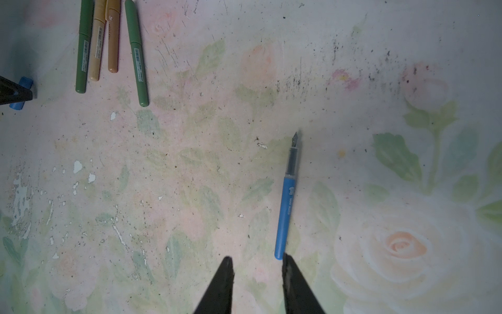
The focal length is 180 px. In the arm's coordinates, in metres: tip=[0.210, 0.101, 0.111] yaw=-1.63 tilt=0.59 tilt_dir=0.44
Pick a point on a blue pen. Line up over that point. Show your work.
Blue pen: pixel (290, 177)
Going straight down, the gripper lands at: (281, 220)
Gap right in the image ≈ 0.009 m
Gap up in the image ≈ 0.043 m
Image right, in the arm's axes = (cos(yaw), sin(yaw)) = (cos(-1.63), sin(-1.63)) = (-0.059, -0.998)
Image up, in the arm's axes = (-sin(yaw), cos(yaw)) = (0.998, -0.059)
Move = gap right × image right + gap up × image up = 0.009 × (-0.059, -0.998) + 0.043 × (0.998, -0.059) = (0.042, -0.012) m
New position = tip + move = (0.210, 0.101) + (0.042, -0.012) = (0.252, 0.089) m
Distance to move = √(0.042² + (-0.012)²) = 0.044 m
Lined up before the move (within 0.02 m)? 0.044 ≥ 0.02, so no
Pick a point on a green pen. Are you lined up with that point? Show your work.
Green pen: pixel (131, 13)
Going straight down, the gripper lands at: (281, 220)
Gap right in the image ≈ -0.200 m
Gap up in the image ≈ 0.253 m
Image right, in the arm's axes = (cos(yaw), sin(yaw)) = (cos(-1.63), sin(-1.63)) = (-0.059, -0.998)
Image up, in the arm's axes = (-sin(yaw), cos(yaw)) = (0.998, -0.059)
Move = gap right × image right + gap up × image up = -0.200 × (-0.059, -0.998) + 0.253 × (0.998, -0.059) = (0.264, 0.185) m
New position = tip + move = (0.210, 0.101) + (0.264, 0.185) = (0.474, 0.286) m
Distance to move = √(0.264² + 0.185²) = 0.322 m
Lined up (within 0.02 m)? 0.322 ≥ 0.02, so no
